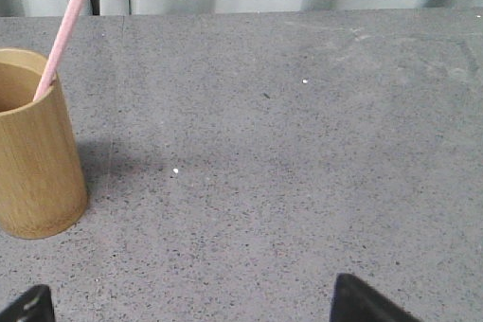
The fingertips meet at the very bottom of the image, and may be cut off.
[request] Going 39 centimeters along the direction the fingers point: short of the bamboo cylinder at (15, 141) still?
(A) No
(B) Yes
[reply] A
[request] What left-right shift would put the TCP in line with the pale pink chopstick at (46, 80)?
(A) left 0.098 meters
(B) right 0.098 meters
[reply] A
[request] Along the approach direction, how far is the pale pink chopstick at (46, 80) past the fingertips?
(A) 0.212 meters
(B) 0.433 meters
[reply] A
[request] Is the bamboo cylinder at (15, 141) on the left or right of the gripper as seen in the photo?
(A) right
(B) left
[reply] B
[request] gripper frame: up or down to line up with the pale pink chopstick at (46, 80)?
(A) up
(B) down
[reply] A
